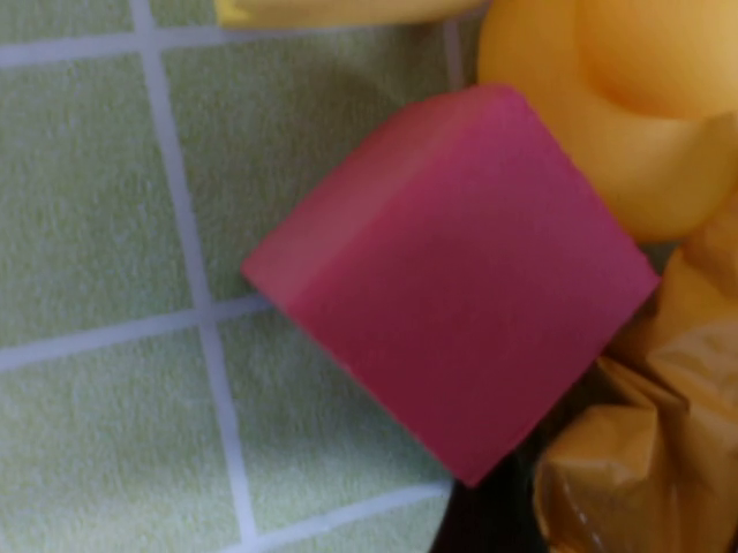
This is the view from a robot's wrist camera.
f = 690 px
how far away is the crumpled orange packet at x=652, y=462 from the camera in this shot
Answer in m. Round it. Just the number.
0.09
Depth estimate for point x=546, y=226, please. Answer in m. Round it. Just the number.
0.09
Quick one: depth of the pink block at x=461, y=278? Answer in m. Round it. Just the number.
0.08
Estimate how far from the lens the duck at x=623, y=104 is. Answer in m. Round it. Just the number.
0.10
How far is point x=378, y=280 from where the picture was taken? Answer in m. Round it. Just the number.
0.08
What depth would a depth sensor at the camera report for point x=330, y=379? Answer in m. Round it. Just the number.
0.12
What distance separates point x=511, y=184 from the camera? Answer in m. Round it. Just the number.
0.08
